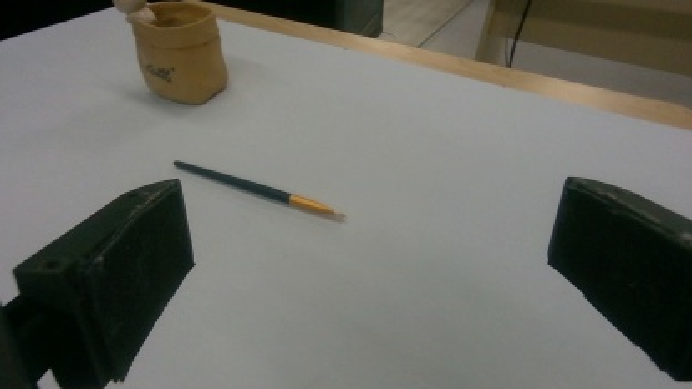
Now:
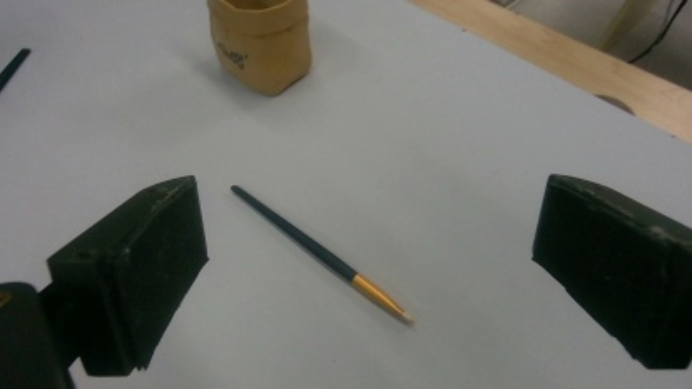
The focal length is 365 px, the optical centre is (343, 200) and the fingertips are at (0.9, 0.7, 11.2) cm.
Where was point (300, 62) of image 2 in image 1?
[218, 74]
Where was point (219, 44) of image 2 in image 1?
[147, 66]
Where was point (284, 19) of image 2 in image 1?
[201, 34]
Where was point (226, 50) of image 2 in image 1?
[153, 70]
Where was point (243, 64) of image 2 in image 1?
[170, 77]
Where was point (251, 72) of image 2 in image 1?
[178, 84]
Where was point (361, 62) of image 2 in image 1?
[270, 77]
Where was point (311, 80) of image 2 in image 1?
[230, 93]
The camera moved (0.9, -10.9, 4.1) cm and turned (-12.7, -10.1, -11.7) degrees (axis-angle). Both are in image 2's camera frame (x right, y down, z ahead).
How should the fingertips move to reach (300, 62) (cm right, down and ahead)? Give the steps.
In image 1: (218, 74)
Lens distortion: small
Corrected for the turn = (218, 74) rotated by (12.7, 10.1, 11.7) degrees = (315, -37)
Parallax in y = -37 − 62 = -99 px
Pixels from centre = -37 − 200 = -237 px
Depth = (focal length × move down − pixels from centre × move ahead) / parallax = (365 × (-10.9) − (-237) × 4.1) / (-99) = (-3978.5 − (-971.7)) / (-99) = -3006.8 / (-99) = 30.4 cm
Right of the camera = (x − centre x) × depth / focal length = (300 − 343) × 30.4 / 365 = -3.6 cm
Down from the camera = (y − centre y) × depth / focal length = (62 − 200) × 30.4 / 365 = -11.5 cm
From the fingertips = (right, down, depth) − fingertips = (-3.6, -11.5, 30.4) − (0.9, 0.7, 11.2) = (-4.5, -12.2, 19.2) cm
Between the fingers? no
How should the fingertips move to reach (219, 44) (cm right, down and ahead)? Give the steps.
In image 1: (147, 66)
Lens distortion: small
Corrected for the turn = (147, 66) rotated by (12.7, 10.1, 11.7) degrees = (245, -55)
Parallax in y = -55 − 44 = -99 px
Pixels from centre = -55 − 200 = -255 px
Depth = (focal length × move down − pixels from centre × move ahead) / parallax = (365 × (-10.9) − (-255) × 4.1) / (-99) = (-3978.5 − (-1045.5)) / (-99) = -2933 / (-99) = 29.6 cm
Right of the camera ≈ -10.2 cm
Down from the camera ≈ -12.8 cm
From the fingertips = (right, down, depth) − fingertips = (-10.2, -12.8, 29.6) − (0.9, 0.7, 11.2) = (-11.1, -13.5, 18.4) cm
Between the fingers? no
